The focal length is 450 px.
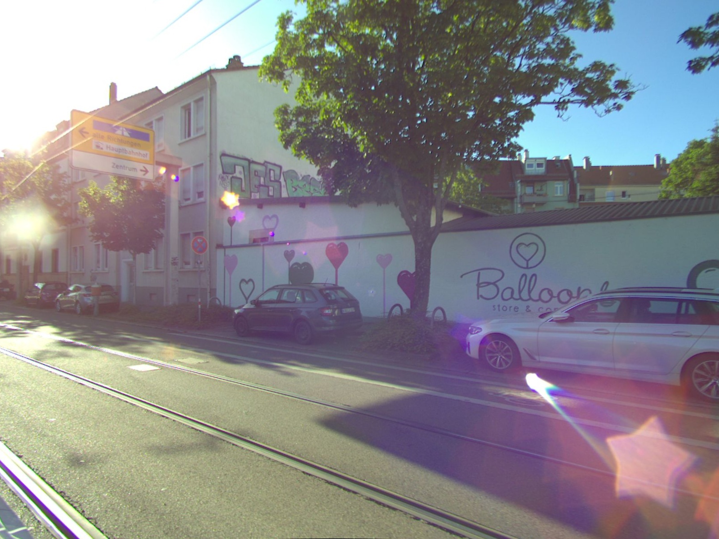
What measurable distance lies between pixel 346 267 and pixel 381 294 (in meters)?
1.66

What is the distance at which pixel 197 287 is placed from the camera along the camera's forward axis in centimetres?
2062

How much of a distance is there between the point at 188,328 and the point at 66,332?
353 centimetres

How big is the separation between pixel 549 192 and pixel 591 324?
180 feet

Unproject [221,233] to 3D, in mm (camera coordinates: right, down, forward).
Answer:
(-6222, -1594, 19975)

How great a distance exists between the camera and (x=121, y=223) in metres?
18.2

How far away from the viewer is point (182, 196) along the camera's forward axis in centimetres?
2177

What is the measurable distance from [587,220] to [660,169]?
207ft

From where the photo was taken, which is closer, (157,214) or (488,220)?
(488,220)

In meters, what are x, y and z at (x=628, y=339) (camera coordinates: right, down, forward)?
(3.98, 1.01, 6.87)

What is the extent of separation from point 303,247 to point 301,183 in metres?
8.63

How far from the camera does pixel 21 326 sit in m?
14.6

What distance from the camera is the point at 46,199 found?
28.4 m

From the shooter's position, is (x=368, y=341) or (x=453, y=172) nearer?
(x=453, y=172)

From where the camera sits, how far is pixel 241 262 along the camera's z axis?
18.6 meters

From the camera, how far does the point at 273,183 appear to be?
73.9ft

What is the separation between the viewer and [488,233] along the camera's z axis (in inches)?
472

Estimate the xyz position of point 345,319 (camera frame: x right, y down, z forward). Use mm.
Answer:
(-344, 1201, 11118)

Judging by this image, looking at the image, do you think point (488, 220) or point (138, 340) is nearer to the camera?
point (138, 340)

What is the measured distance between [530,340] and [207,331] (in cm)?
1042

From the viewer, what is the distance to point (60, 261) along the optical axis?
31962mm

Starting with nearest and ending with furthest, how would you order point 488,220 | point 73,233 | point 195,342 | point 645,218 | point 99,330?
point 645,218
point 195,342
point 99,330
point 488,220
point 73,233

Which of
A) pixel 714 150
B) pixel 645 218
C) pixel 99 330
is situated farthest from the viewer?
pixel 714 150
